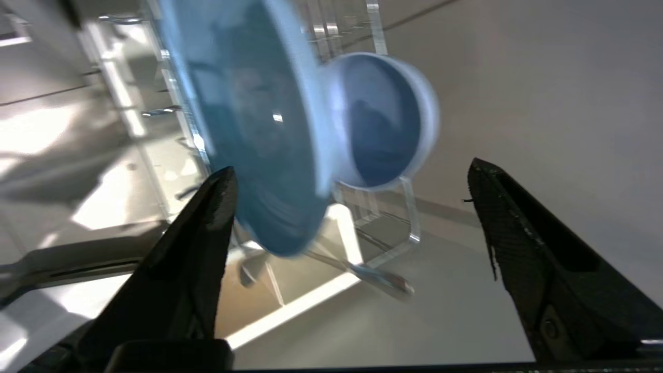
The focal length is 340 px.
- Along the viewing direction, how far away is the point at [308, 262], in cm?
- Approximately 34.5cm.
- I'd like to know which is nearer the camera: the point at [66, 317] or the point at [390, 113].
- The point at [390, 113].
- Depth ordering question: the point at [65, 310] in front of the point at [400, 106] relative to the camera?
- No.
- What's the range from the camera to the point at [91, 283], in cm?
- Approximately 50.8cm.
- What's the depth to the point at [20, 341], in cm?
- Approximately 48.9cm.
